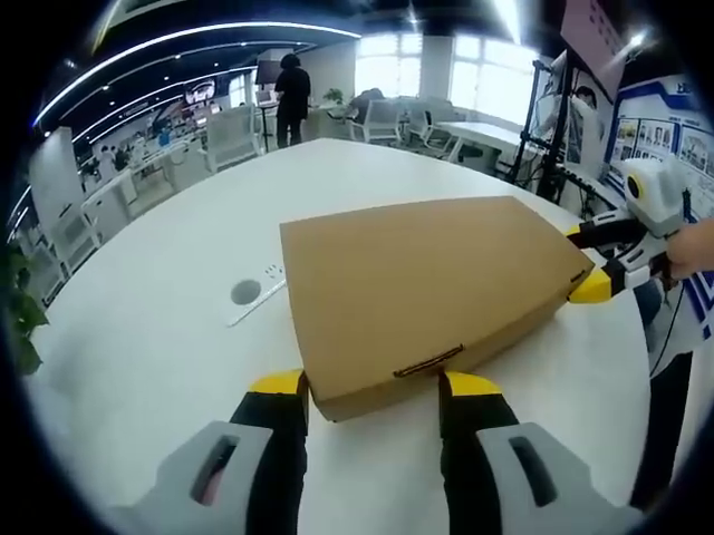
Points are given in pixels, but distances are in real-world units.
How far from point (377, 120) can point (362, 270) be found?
280.8 centimetres

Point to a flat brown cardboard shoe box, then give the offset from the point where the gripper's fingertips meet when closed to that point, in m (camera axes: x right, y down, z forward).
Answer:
(424,284), offset (0.037, -0.042, 0.022)

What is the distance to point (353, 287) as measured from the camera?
14.2 cm

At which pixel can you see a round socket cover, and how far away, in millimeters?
(245, 292), 256 millimeters

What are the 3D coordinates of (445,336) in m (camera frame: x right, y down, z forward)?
(0.041, 0.035, 0.120)

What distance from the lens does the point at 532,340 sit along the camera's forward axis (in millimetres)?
213

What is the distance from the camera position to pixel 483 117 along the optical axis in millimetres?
3257

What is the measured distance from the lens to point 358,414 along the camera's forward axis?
0.131 meters

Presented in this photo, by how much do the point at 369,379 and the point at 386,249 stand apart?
3.76 inches

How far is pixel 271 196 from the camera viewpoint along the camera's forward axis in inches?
17.62

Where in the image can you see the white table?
(145, 346)

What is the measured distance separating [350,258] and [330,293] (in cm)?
3.4

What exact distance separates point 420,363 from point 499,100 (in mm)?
4753

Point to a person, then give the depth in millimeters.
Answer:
[292,95], 2128 millimeters

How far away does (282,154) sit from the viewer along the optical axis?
0.715 meters

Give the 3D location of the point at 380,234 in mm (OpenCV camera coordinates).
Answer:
(9, -29, 182)

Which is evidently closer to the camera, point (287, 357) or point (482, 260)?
point (482, 260)

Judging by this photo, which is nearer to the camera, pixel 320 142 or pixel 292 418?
pixel 292 418

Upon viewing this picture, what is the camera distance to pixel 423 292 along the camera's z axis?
141 mm

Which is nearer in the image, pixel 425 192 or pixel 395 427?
pixel 395 427

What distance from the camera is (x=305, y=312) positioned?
0.127 m
